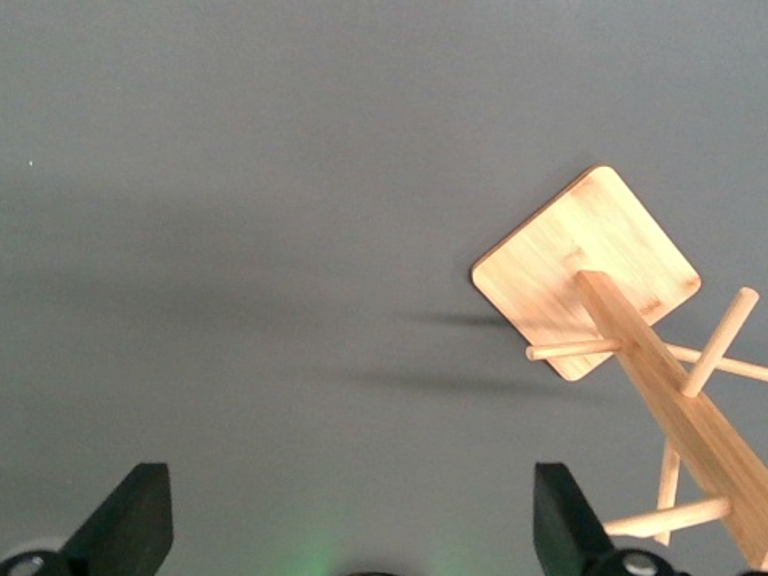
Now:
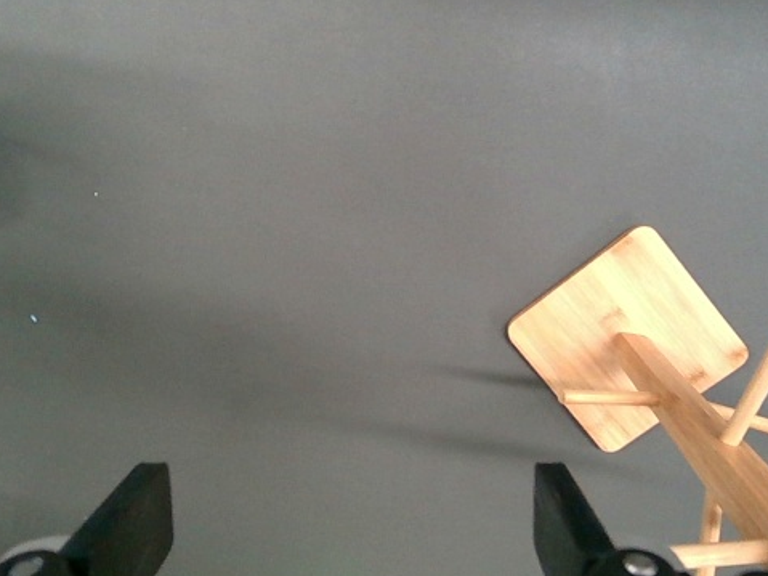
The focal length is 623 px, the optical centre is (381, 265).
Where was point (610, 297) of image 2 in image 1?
[570, 237]
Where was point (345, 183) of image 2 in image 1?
[298, 137]
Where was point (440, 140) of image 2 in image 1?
[394, 86]
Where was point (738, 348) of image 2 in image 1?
[691, 278]
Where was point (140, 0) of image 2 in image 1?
out of view
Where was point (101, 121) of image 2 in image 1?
[27, 82]
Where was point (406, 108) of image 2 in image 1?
[357, 54]
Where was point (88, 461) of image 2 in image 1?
[63, 428]
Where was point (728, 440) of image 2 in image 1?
[687, 392]
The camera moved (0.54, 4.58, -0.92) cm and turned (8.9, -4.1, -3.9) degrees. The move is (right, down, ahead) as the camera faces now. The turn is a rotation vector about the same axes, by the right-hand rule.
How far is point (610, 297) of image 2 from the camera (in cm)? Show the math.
Match in image 1: (570, 237)
Lens distortion: small
With the camera's turn undone = (570, 237) rotated by (-8.9, 4.1, 3.9) degrees = (620, 350)
Shift in y = 350 - 297 = 53 px
Pixels from centre = 350 - 265 = 85 px
Depth = (focal length * move down - pixels from centre * move ahead) / shift = (623 * 4.58 - 85 * (-0.92)) / 53 = (2853.34 - (-78.2)) / 53 = 2931.54 / 53 = 55.3 cm
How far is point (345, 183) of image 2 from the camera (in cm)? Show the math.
Match in image 1: (298, 137)
Lens distortion: small
With the camera's turn undone = (298, 137) rotated by (-8.9, 4.1, 3.9) degrees = (350, 232)
Shift in y = 232 - 183 = 49 px
Pixels from centre = 232 - 265 = -33 px
Depth = (focal length * move down - pixels from centre * move ahead) / shift = (623 * 4.58 - (-33) * (-0.92)) / 49 = (2853.34 - 30.36) / 49 = 2822.98 / 49 = 57.6 cm
